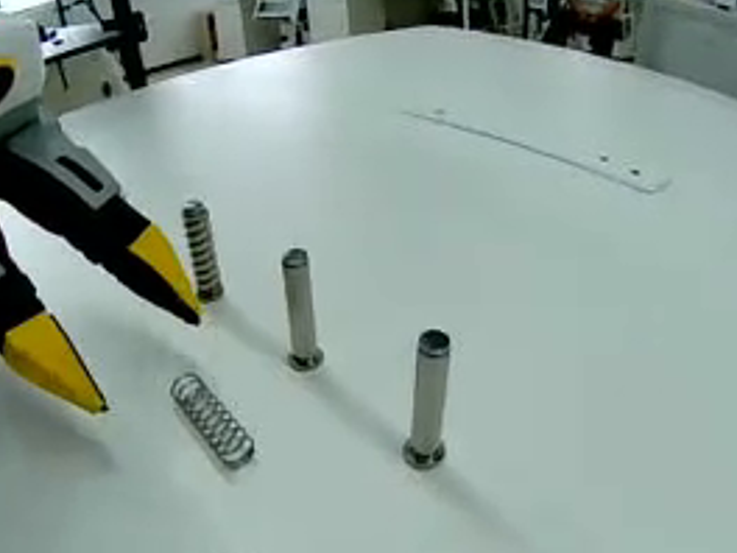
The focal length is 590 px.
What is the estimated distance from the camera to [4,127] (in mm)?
217

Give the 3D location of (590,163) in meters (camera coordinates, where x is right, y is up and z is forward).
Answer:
(0.204, 0.108, 0.508)

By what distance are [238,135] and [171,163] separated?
0.293 feet

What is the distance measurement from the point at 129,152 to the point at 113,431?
16.46 inches

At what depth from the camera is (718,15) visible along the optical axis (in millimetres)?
855

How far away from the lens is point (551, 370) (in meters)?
0.272

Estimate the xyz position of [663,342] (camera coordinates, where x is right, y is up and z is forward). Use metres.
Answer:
(0.161, -0.029, 0.292)

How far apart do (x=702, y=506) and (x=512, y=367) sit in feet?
0.366

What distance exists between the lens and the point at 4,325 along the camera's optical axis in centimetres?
20.1

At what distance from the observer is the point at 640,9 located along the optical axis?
98.0 centimetres

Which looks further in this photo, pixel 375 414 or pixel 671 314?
pixel 671 314

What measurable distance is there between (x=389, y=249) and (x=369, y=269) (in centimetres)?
2.6

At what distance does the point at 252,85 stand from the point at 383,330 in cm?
59.3

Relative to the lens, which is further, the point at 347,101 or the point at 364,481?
the point at 347,101

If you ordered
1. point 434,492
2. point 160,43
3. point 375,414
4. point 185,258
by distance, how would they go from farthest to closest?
point 160,43 > point 185,258 > point 375,414 > point 434,492

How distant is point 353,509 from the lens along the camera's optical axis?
20.5cm

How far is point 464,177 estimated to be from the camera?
1.548 feet

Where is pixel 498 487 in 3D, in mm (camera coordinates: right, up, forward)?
(52, -79, 214)

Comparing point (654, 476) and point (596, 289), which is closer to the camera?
point (654, 476)

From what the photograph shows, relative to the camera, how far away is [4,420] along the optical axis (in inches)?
9.57

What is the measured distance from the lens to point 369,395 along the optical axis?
0.850 feet

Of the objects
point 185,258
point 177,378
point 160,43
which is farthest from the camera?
point 160,43

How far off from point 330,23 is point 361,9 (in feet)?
0.764
